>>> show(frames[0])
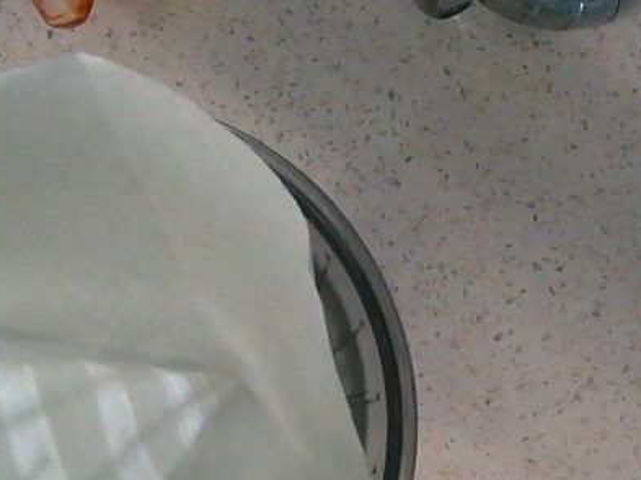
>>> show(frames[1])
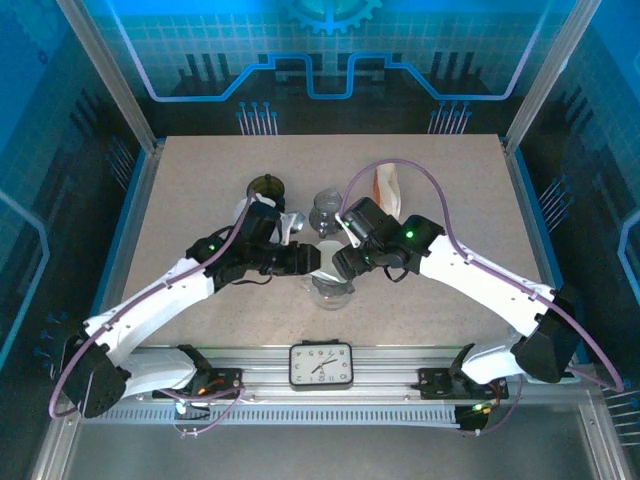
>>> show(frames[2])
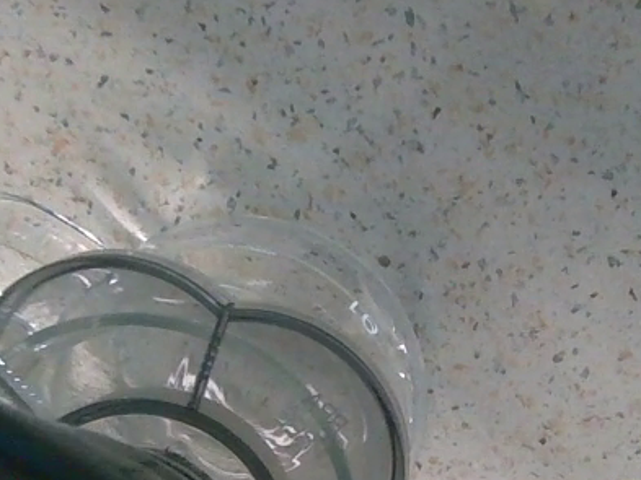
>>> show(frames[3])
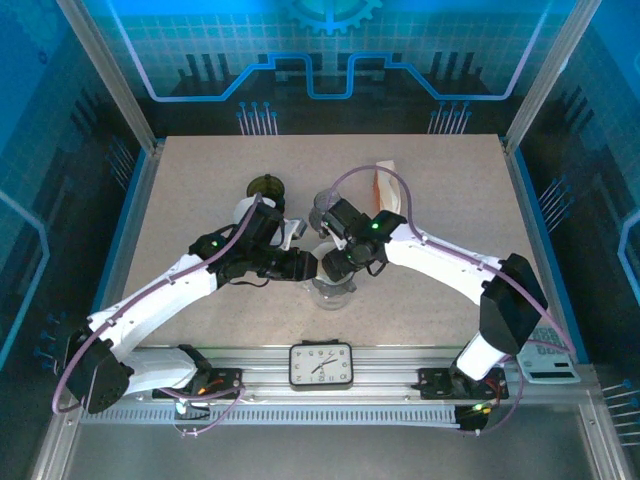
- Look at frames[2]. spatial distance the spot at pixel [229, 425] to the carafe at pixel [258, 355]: 0.5 inches.
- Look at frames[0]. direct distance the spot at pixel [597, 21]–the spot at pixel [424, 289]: 5.2 inches.
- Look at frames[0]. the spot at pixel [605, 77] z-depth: 10.7 inches.
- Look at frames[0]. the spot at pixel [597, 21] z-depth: 10.2 inches.
